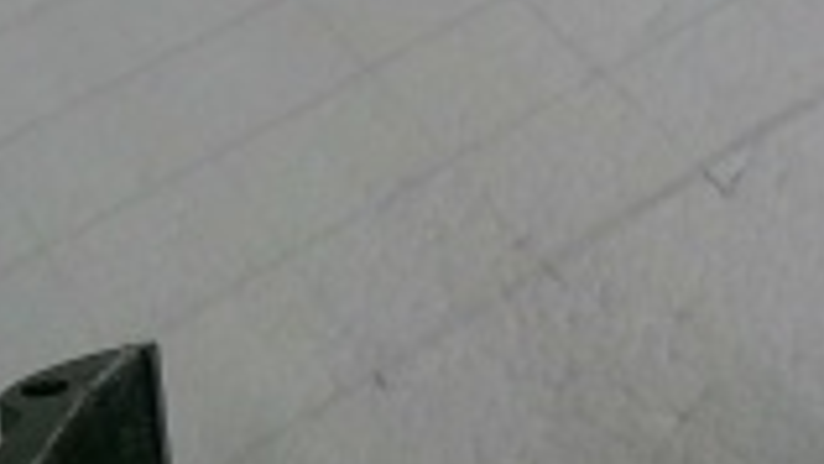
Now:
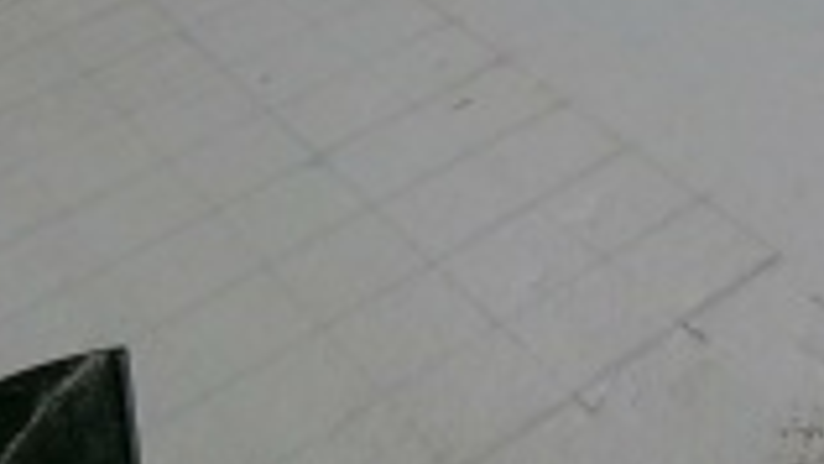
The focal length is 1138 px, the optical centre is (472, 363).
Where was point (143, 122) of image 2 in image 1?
out of view
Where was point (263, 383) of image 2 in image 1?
[291, 139]
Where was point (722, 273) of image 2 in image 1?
out of view
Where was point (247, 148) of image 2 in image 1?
out of view
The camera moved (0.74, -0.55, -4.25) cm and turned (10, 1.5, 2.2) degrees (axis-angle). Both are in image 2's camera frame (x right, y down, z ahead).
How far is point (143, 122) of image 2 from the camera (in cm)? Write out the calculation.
In image 1: out of view, so can't triangulate
Depth by eye ~ 23.7 cm
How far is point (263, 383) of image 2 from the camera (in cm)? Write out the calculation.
In image 1: (291, 139)
Lens distortion: small
Corrected for the turn = (291, 139) rotated by (-10, -1.5, -2.2) degrees = (259, 347)
Parallax in y = 347 - 383 = -36 px
Pixels from centre = 347 - 363 = -16 px
Depth = (focal length * move down - pixels from centre * move ahead) / parallax = (1138 * (-0.55) - (-16) * (-4.25)) / (-36) = (-625.9 - 68) / (-36) = -693.9 / (-36) = 19.3 cm
